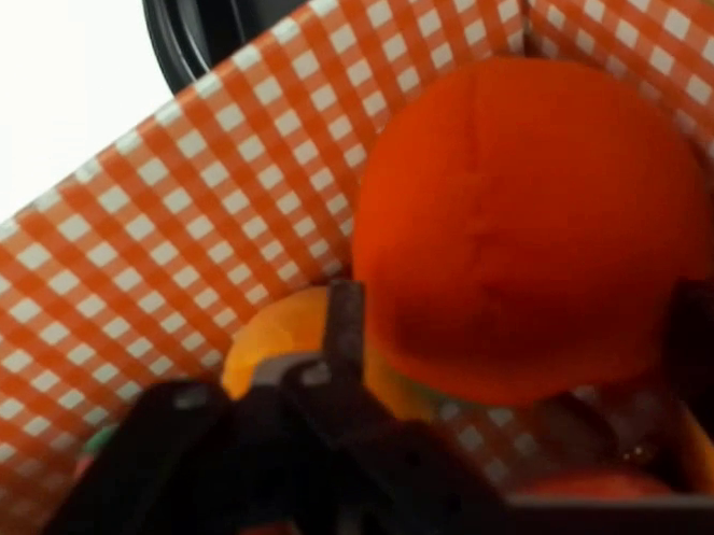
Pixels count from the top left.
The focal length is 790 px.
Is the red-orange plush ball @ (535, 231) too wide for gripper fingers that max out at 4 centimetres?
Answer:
Yep
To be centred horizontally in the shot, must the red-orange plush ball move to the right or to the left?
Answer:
Left
